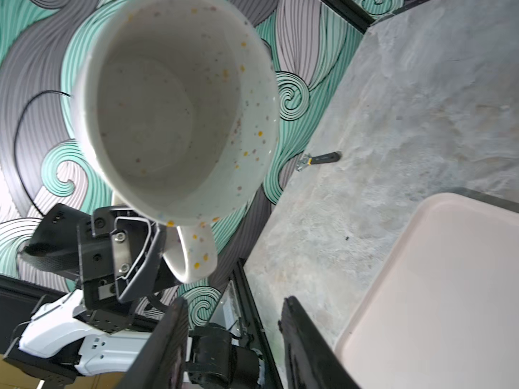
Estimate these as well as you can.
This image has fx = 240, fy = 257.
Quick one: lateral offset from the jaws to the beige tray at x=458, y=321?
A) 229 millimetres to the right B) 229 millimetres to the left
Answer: A)
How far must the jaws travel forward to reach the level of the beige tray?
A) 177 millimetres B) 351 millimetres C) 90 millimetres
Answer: C)
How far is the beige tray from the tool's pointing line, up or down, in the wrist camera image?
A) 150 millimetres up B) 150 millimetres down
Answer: B)
